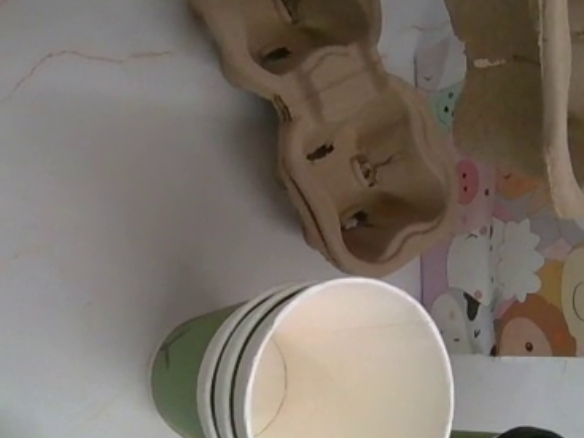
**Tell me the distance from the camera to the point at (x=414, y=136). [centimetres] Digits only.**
37.3

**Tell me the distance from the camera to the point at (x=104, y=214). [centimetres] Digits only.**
32.2

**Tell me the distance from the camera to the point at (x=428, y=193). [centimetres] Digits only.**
38.2

